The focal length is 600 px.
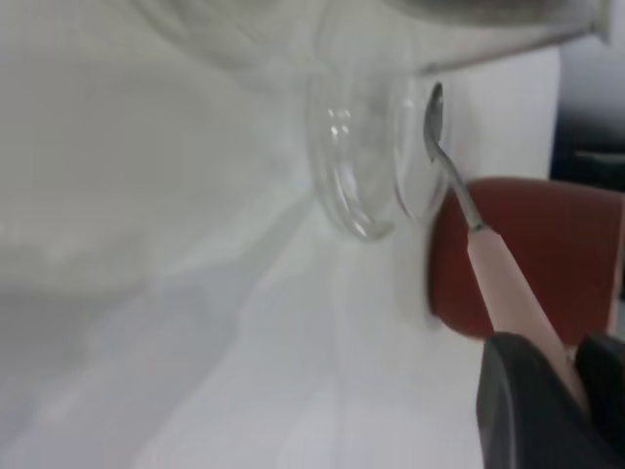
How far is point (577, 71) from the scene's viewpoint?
844 millimetres

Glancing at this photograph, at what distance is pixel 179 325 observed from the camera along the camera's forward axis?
145 millimetres

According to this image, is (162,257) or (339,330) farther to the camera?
(339,330)

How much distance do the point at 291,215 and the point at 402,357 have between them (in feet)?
0.472

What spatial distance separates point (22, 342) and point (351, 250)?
0.141 m

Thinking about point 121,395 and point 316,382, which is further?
point 316,382

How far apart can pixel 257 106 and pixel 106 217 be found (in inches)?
2.36

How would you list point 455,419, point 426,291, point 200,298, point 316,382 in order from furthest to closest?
point 455,419
point 426,291
point 316,382
point 200,298

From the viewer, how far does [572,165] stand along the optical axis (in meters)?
1.039

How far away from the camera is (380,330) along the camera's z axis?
27.1cm

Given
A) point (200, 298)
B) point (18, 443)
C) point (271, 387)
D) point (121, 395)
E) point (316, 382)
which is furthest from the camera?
point (316, 382)

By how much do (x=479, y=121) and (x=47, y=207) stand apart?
34.6 centimetres

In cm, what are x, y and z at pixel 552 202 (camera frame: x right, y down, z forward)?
(11.6, -1.9, 30.0)

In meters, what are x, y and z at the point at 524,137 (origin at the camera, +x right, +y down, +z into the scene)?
(0.204, -0.104, 0.597)

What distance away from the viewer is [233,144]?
156 mm

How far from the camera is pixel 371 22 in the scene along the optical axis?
0.222 meters

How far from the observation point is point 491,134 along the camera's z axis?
445mm

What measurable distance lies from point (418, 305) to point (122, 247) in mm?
216

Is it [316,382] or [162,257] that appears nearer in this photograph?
[162,257]

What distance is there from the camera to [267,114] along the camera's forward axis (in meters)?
0.169

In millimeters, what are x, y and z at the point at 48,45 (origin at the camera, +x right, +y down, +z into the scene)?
(-47, -34, 105)

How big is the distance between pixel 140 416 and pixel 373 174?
0.140 metres

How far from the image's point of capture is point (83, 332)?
119 millimetres
